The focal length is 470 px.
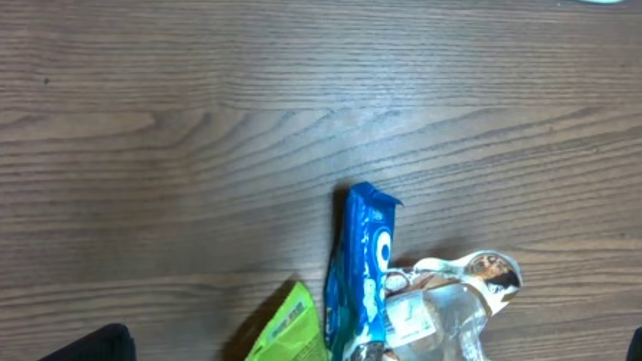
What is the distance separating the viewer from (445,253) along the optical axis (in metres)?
0.388

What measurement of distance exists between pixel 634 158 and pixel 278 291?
34.0cm

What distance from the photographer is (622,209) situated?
0.401m

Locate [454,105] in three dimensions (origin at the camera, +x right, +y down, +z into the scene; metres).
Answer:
(0.112, -0.063, 0.383)

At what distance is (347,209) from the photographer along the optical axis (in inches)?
13.44

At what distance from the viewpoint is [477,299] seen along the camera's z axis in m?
0.329

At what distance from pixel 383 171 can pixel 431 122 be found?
0.057 metres

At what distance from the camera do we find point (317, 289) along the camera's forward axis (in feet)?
1.243

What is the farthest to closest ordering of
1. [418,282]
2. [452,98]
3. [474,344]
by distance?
1. [452,98]
2. [418,282]
3. [474,344]

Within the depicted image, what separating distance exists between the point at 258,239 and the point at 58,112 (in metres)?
0.169

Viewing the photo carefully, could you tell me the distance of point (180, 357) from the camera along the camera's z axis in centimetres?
37.2

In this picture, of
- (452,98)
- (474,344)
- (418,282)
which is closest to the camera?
(474,344)

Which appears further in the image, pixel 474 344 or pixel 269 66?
pixel 269 66

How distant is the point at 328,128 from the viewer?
1.228 ft

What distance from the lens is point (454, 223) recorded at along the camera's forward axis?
0.387 meters

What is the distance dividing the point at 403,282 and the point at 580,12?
0.929ft

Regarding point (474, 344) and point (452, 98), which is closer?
point (474, 344)

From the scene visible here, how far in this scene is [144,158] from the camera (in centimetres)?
36.3

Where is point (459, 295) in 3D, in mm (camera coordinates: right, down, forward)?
(102, 85, 333)

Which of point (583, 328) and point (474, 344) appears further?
point (583, 328)

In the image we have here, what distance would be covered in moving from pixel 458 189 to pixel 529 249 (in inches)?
3.41

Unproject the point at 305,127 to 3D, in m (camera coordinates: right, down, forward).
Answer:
(-0.011, -0.042, 0.373)

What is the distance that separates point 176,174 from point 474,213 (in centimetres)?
24.2
